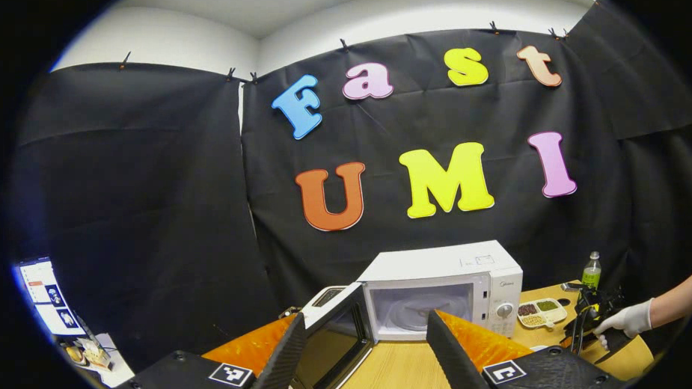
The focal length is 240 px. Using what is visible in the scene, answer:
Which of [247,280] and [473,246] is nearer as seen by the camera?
[473,246]

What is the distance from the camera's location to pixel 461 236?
82.2 centimetres

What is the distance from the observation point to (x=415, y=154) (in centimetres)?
90.5

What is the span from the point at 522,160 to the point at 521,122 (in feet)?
0.625

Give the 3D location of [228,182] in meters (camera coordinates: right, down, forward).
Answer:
(-0.535, -0.068, 0.995)

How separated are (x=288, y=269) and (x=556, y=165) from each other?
1276 millimetres

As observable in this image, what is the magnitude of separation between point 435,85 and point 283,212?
2.991 feet

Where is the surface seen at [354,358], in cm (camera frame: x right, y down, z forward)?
(1.0, 45.4, 45.6)

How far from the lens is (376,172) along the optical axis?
0.947 m

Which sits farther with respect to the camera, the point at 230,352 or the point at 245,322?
the point at 245,322

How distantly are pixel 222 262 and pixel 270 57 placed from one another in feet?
4.264

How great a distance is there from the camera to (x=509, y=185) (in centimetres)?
76.2

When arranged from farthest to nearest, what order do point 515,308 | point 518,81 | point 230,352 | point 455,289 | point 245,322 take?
point 245,322 > point 518,81 > point 455,289 > point 515,308 > point 230,352

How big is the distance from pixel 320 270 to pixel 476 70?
3.981 feet

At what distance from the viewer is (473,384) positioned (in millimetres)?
51

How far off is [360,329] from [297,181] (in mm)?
733

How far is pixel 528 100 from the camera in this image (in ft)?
2.346

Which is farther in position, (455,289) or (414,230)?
(414,230)

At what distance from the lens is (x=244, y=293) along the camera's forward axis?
0.921 metres

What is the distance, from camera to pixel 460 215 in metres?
0.832

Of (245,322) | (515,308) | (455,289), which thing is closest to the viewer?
(515,308)

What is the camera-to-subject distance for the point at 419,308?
2.096 feet

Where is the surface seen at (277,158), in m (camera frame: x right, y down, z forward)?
(-0.320, -0.189, 1.070)
